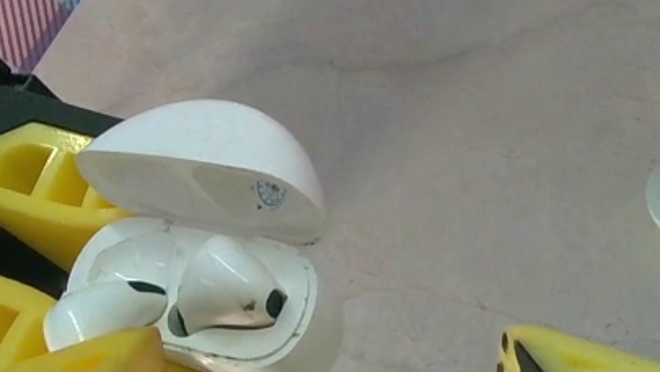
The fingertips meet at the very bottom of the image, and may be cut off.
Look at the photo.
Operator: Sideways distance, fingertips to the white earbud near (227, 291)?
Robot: 0.6 in left
